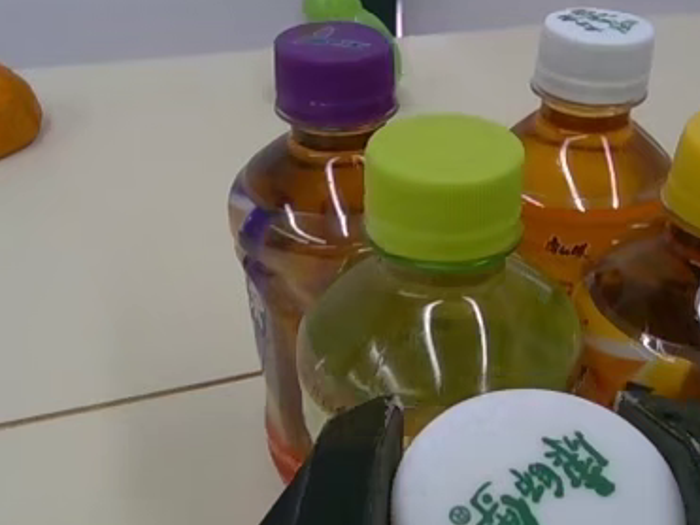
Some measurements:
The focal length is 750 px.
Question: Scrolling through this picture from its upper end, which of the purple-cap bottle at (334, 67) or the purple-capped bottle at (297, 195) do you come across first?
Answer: the purple-cap bottle

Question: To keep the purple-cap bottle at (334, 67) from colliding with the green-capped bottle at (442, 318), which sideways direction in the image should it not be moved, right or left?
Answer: right

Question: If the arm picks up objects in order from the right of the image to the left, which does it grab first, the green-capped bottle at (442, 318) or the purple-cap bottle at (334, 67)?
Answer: the green-capped bottle

